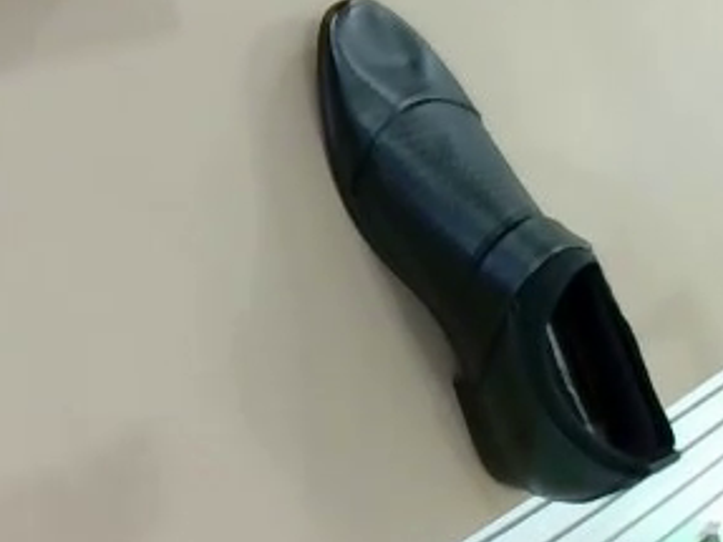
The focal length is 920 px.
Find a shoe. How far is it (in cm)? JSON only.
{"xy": [555, 389], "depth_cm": 40.2}
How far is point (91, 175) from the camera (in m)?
0.386
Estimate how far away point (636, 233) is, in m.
0.552
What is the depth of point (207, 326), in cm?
41.1
